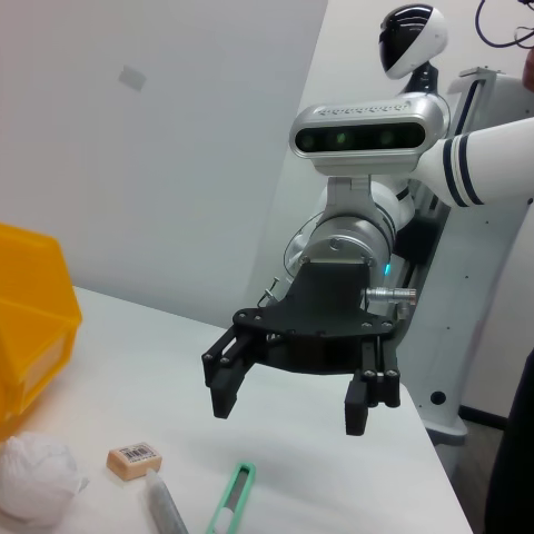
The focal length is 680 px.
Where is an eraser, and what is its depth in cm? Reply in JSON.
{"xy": [131, 461], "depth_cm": 46.2}
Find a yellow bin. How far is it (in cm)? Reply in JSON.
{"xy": [2, 275], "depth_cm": 55.3}
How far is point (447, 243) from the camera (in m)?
1.99
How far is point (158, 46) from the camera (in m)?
0.81
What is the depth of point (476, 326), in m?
2.03
